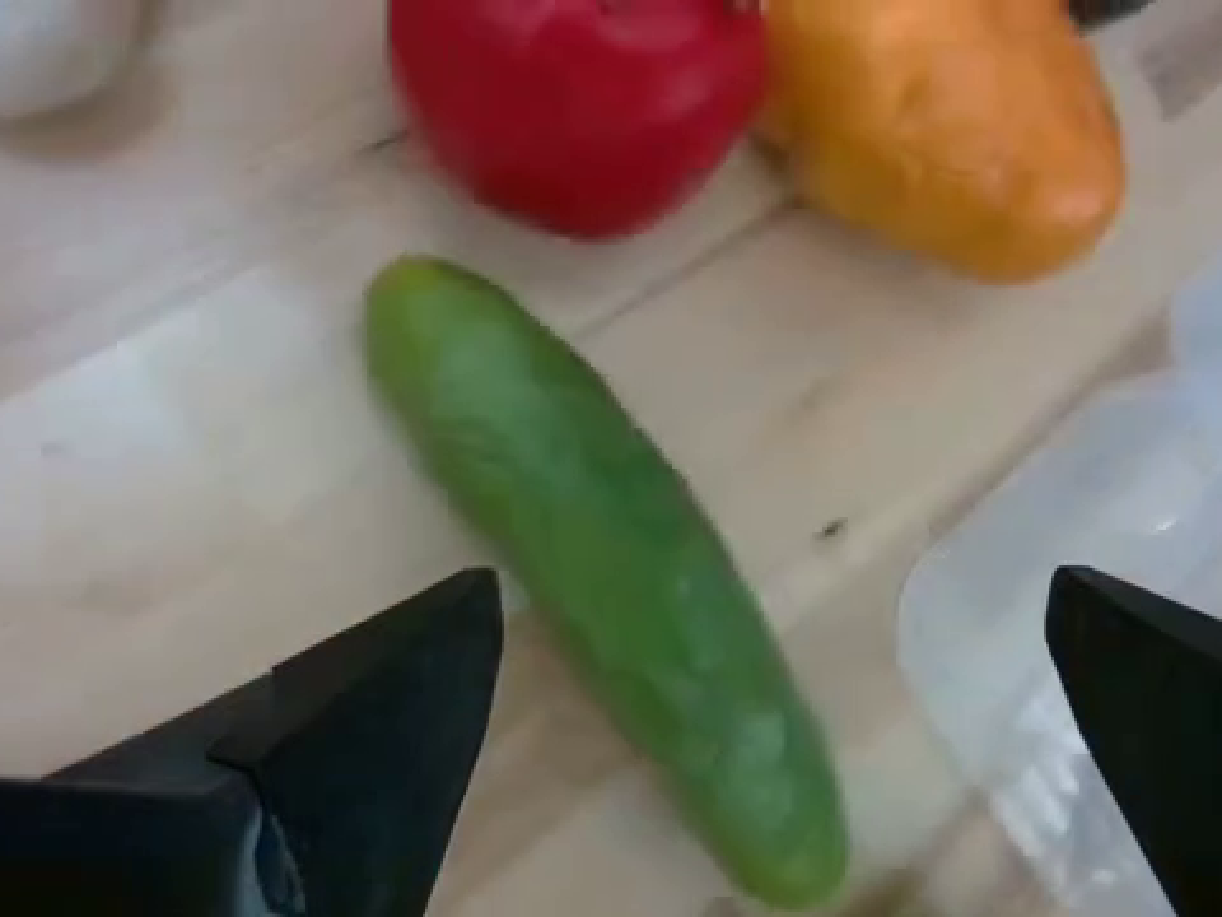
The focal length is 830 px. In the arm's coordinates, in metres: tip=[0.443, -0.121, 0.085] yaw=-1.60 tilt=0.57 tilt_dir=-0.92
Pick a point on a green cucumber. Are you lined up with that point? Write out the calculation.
Green cucumber: pixel (604, 546)
Where the gripper would land: (635, 571)
Gap right in the image ~ -0.006 m
Gap up in the image ~ 0.005 m
Image right, in the arm's axes = (cos(yaw), sin(yaw)) = (cos(-1.60), sin(-1.60)) = (-0.029, -1.000)
Image up, in the arm's axes = (-sin(yaw), cos(yaw)) = (1.000, -0.029)
Move = gap right * image right + gap up * image up = -0.006 * (-0.029, -1.000) + 0.005 * (1.000, -0.029) = (0.005, 0.006) m
New position = tip + move = (0.443, -0.121) + (0.005, 0.006) = (0.448, -0.115) m
Distance to move = sqrt(0.005**2 + 0.006**2) = 0.008 m
Lined up (within 0.02 m)? 0.008 < 0.02, so yes
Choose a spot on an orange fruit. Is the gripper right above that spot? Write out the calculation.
Orange fruit: pixel (948, 128)
Where the gripper would land: (635, 571)
Gap right in the image ~ 0.061 m
Gap up in the image ~ 0.088 m
Image right, in the arm's axes = (cos(yaw), sin(yaw)) = (cos(-1.60), sin(-1.60)) = (-0.029, -1.000)
Image up, in the arm's axes = (-sin(yaw), cos(yaw)) = (1.000, -0.029)
Move = gap right * image right + gap up * image up = 0.061 * (-0.029, -1.000) + 0.088 * (1.000, -0.029) = (0.086, -0.064) m
New position = tip + move = (0.443, -0.121) + (0.086, -0.064) = (0.529, -0.185) m
Distance to move = sqrt(0.086**2 + (-0.064)**2) = 0.107 m
Lined up (within 0.02 m)? 0.107 >= 0.02, so no
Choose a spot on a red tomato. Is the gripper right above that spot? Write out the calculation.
Red tomato: pixel (571, 100)
Where the gripper would land: (635, 571)
Gap right in the image ~ -0.018 m
Gap up in the image ~ 0.078 m
Image right, in the arm's axes = (cos(yaw), sin(yaw)) = (cos(-1.60), sin(-1.60)) = (-0.029, -1.000)
Image up, in the arm's axes = (-sin(yaw), cos(yaw)) = (1.000, -0.029)
Move = gap right * image right + gap up * image up = -0.018 * (-0.029, -1.000) + 0.078 * (1.000, -0.029) = (0.079, 0.016) m
New position = tip + move = (0.443, -0.121) + (0.079, 0.016) = (0.522, -0.105) m
Distance to move = sqrt(0.079**2 + 0.016**2) = 0.081 m
Lined up (within 0.02 m)? 0.081 >= 0.02, so no
